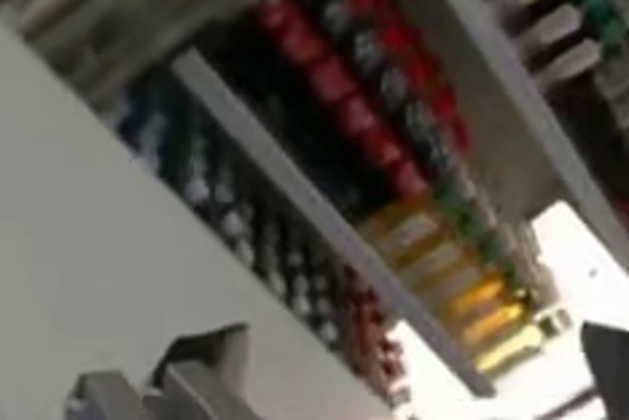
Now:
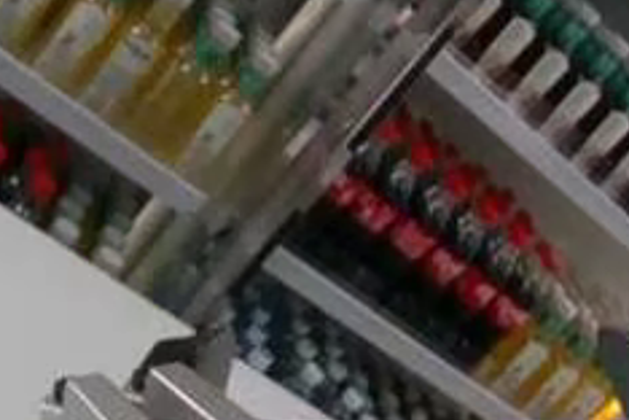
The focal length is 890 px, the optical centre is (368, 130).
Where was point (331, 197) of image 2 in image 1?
[260, 15]
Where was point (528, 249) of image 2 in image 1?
[444, 120]
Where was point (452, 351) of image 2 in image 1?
[346, 202]
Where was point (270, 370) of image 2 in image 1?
[159, 173]
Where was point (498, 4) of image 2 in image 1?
out of view
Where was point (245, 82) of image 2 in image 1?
out of view
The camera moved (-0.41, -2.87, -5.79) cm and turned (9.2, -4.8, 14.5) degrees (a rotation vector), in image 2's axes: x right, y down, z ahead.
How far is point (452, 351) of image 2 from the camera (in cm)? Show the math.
Match in image 1: (346, 202)
Lens distortion: small
Corrected for the turn = (346, 202) rotated by (-9.2, 4.8, -14.5) degrees = (458, 342)
Parallax in y = 342 − 351 = -9 px, too small to triangulate
Depth by eye ≈ 139.4 cm
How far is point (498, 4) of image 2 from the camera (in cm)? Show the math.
Match in image 1: out of view, so can't triangulate
Depth by eye ≈ 125.6 cm
